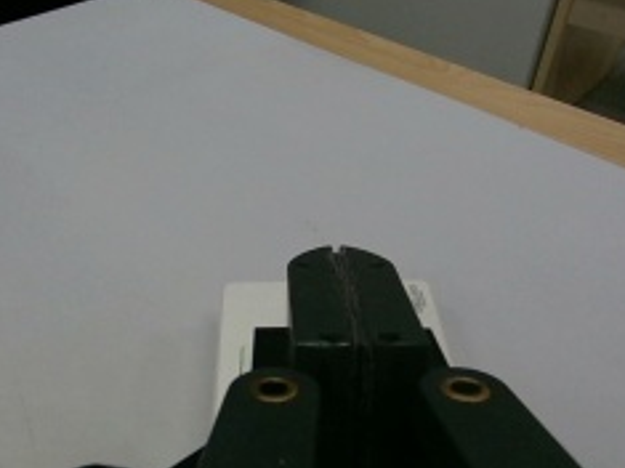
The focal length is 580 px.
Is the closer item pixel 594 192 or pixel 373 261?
pixel 373 261

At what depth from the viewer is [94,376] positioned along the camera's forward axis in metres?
0.23

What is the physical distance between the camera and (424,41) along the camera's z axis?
4.903ft

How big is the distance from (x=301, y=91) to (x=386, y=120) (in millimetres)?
68

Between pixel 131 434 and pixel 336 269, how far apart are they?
14.5 centimetres

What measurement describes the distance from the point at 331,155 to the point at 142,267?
139 mm

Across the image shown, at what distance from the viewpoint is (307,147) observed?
36.2 centimetres

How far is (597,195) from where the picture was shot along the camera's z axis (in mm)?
333

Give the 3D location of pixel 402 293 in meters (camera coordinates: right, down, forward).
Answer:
(0.014, 0.009, 0.090)

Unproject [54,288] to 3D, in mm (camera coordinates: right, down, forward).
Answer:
(-119, 25, 260)

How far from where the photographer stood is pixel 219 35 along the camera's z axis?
49.0 centimetres

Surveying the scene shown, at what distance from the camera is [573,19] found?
4.329 feet

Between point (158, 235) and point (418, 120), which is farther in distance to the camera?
point (418, 120)

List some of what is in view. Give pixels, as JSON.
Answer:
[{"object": "power strip", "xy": [248, 325]}]

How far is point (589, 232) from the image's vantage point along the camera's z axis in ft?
1.01

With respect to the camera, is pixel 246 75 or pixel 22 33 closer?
pixel 246 75

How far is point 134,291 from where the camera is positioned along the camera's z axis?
0.859ft

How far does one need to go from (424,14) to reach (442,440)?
1.53m
